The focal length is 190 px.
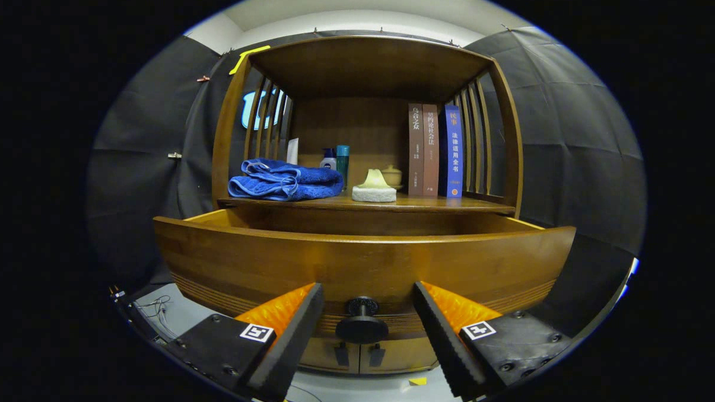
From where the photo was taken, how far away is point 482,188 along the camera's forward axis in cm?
40.5

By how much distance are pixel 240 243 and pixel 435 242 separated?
0.156m

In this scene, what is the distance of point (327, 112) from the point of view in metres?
0.596

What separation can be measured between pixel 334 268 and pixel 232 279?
0.106 metres

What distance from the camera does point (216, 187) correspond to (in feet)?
0.931

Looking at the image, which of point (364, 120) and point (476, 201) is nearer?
point (476, 201)

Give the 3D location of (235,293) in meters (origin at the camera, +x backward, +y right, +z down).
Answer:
(-0.143, -0.124, 0.103)

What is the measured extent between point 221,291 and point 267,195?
189 mm

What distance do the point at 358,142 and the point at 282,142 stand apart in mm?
243

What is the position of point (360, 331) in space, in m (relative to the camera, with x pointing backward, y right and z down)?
(-0.103, 0.000, 0.102)

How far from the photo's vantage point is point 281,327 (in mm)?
76

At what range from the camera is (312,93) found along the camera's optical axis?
1.793ft

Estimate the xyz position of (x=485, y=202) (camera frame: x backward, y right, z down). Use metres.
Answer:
(-0.333, 0.257, 0.001)

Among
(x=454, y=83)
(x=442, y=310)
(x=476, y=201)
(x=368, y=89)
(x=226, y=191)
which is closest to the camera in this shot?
(x=442, y=310)

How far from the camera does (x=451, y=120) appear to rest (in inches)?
15.95

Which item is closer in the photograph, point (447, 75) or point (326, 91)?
point (447, 75)

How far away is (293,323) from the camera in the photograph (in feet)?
0.263

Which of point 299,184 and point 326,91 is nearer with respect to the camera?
point 299,184

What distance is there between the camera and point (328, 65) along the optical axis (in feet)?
1.211

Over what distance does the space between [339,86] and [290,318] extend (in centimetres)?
63.7

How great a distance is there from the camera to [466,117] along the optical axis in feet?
1.419

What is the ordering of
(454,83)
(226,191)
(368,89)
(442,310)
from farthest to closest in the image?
1. (368,89)
2. (454,83)
3. (226,191)
4. (442,310)

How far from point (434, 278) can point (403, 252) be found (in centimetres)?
3.9
